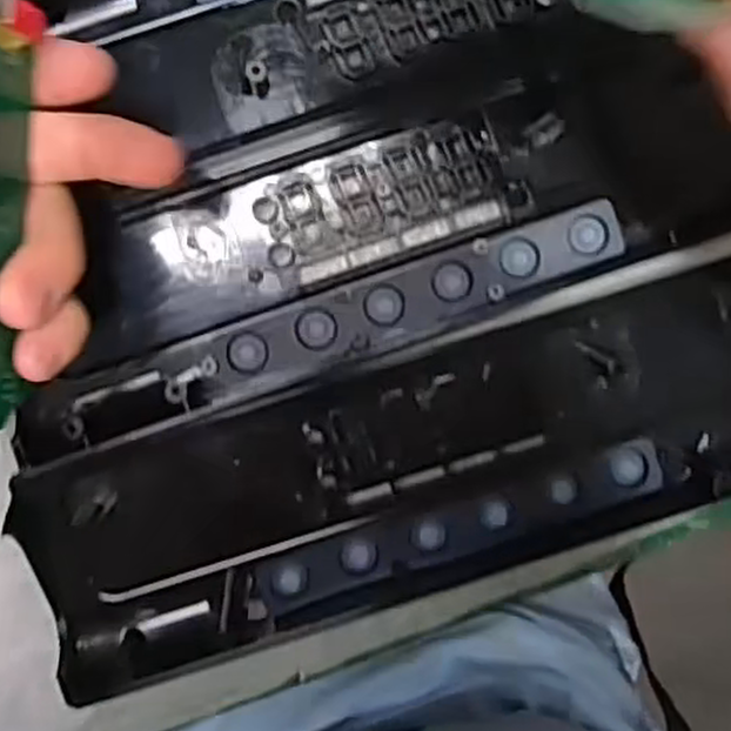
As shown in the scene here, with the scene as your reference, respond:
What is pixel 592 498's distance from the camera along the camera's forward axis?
0.285 m

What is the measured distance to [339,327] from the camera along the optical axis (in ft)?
0.898

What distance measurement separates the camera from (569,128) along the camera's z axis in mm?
272

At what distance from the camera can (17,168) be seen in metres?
0.208

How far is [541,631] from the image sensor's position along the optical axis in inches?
18.41

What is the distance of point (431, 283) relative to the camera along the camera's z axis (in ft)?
0.900

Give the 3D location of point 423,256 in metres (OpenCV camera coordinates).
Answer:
(0.018, -0.033, 0.274)

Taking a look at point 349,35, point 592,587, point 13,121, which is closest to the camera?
point 13,121

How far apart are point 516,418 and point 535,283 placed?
4.2cm

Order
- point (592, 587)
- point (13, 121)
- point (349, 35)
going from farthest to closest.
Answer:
point (592, 587), point (349, 35), point (13, 121)

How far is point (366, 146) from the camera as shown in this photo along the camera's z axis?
27.0 cm

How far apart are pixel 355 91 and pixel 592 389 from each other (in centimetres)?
11.8

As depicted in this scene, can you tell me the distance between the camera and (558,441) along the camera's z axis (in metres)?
0.283

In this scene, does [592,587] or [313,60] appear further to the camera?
[592,587]

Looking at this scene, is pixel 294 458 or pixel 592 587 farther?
pixel 592 587

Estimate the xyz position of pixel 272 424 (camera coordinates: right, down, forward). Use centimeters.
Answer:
(-2.8, 1.8, 27.5)

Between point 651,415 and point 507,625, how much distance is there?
0.205 metres

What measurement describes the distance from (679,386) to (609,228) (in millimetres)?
56

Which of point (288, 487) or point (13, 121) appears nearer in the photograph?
point (13, 121)

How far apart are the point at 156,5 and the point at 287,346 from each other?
109mm

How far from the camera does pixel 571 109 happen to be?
0.271 meters

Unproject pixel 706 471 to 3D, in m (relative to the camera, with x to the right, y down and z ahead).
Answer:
(0.107, 0.033, 0.286)

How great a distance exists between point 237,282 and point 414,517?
90 mm
